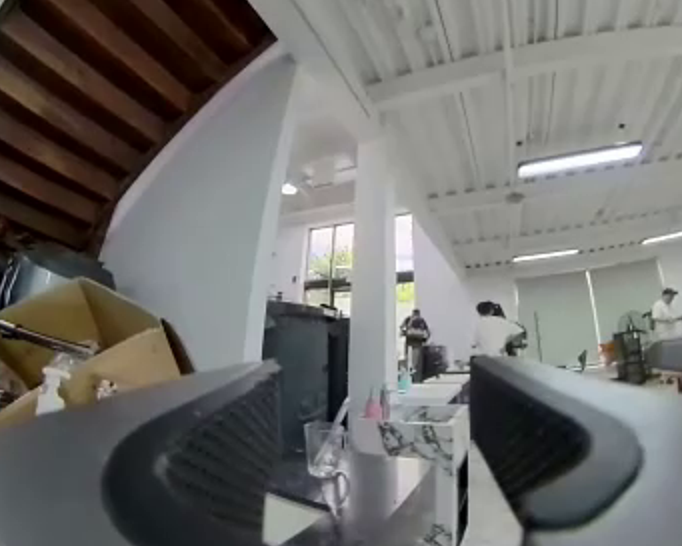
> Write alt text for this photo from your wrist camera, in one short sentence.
A robot gripper's view of a bright white workshop with a ribbed ceiling and several people in the background.
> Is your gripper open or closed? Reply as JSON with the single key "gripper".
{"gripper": "open"}
> camera to the surface at x=193, y=21 distance pls
In m, please.
~1.24m
> What's the distance to the spot located at x=323, y=453 from the camera position? In m, please.
~0.59m
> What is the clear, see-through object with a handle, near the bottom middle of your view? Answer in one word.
Mug
